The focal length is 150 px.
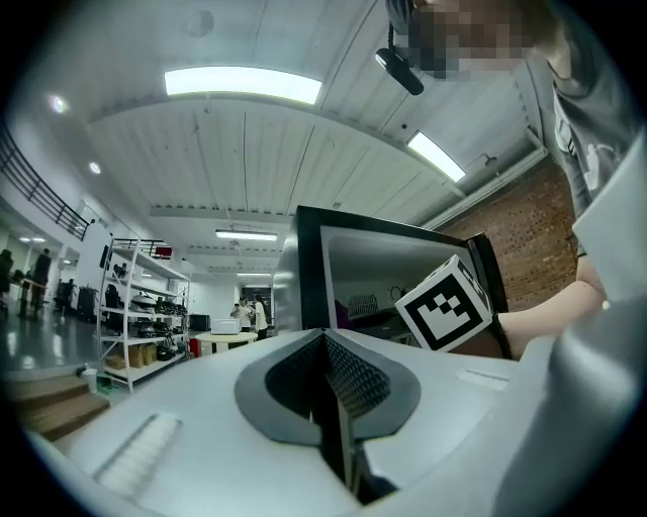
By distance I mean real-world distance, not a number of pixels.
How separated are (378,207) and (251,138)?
2446 millimetres

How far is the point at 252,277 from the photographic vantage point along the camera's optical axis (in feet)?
13.186

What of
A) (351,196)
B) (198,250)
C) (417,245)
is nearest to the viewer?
(417,245)

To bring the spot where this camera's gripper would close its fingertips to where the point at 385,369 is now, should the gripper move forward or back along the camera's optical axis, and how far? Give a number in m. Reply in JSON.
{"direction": "back", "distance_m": 0.055}

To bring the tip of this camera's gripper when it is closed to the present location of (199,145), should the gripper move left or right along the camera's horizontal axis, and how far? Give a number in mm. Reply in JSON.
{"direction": "left", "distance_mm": 1417}

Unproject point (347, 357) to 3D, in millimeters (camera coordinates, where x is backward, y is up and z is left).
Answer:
(-76, -58, -14)

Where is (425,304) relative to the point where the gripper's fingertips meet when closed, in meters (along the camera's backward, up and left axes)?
(-0.004, 0.011, -0.081)

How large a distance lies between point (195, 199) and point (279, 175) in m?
1.525

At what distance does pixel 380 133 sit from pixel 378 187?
38.36 inches

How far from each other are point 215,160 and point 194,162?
30.4cm

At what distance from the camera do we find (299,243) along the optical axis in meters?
0.131

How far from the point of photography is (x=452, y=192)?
7.740ft

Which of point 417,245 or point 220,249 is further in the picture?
point 220,249

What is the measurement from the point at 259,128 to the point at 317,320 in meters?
1.926

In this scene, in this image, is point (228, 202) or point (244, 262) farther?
point (244, 262)

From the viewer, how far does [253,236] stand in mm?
2741

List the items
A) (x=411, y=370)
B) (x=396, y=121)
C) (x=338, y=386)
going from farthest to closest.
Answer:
1. (x=396, y=121)
2. (x=338, y=386)
3. (x=411, y=370)

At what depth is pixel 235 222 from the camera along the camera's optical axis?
2.548 m

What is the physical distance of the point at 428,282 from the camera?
0.379 feet

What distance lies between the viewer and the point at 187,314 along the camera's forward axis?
2628 mm

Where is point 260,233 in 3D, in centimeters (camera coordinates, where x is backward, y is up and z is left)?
(-275.2, 41.7, 115.7)

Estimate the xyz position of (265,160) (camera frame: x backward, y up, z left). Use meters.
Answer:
(-1.668, 1.202, 0.704)

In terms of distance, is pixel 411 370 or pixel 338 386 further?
pixel 338 386

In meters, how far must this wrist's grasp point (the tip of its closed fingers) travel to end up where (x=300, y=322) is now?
0.025

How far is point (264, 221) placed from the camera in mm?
2691

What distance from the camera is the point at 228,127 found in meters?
1.169

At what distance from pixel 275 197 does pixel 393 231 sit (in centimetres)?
251.4
